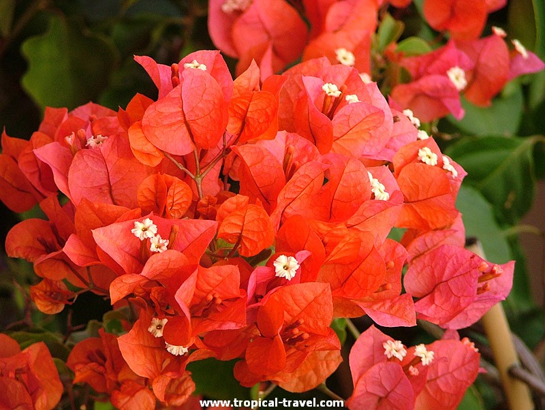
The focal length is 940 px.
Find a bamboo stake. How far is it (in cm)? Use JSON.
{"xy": [504, 351], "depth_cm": 37.6}
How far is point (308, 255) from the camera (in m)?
0.281
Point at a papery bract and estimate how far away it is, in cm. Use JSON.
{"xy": [456, 285], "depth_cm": 30.4}
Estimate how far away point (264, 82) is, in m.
0.300
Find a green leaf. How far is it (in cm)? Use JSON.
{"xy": [66, 65], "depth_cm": 46.7}
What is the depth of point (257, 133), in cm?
29.1
